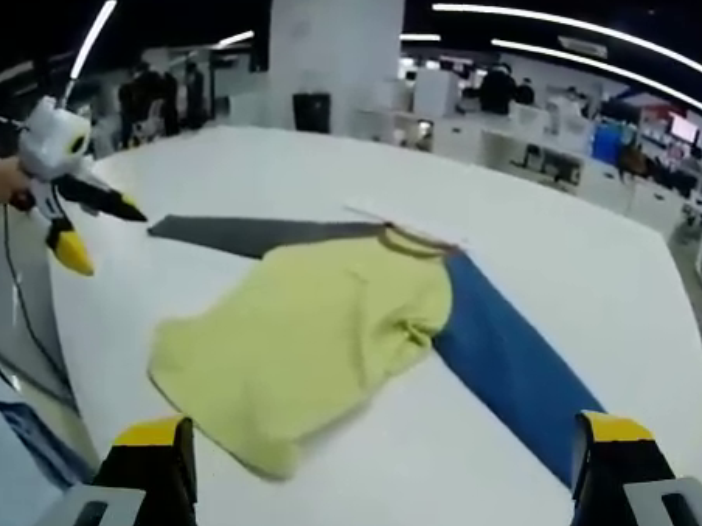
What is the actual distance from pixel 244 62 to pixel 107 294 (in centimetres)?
583.3

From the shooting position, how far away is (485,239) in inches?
21.88

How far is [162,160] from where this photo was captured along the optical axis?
1.151m

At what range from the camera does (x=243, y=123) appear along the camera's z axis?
6.862ft

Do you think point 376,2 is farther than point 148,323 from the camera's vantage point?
Yes

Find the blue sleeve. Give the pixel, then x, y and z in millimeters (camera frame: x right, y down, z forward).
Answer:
(513, 360), at (169, 103, 306)

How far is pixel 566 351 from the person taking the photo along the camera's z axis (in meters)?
0.315

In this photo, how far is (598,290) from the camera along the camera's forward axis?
1.370ft

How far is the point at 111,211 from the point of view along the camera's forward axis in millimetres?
321

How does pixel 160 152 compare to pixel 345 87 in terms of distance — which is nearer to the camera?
pixel 160 152

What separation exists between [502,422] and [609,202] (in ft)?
7.094

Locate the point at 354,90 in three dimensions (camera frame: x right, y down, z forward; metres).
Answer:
(0.005, -1.668, 2.881)

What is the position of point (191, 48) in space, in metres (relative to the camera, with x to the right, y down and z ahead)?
(-2.899, -3.778, 4.416)

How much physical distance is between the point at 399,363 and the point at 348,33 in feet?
10.561

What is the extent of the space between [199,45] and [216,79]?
0.819 m

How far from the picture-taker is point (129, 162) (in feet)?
3.973

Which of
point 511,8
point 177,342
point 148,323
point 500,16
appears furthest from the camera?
point 500,16

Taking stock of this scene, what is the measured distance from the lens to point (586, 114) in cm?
414.1
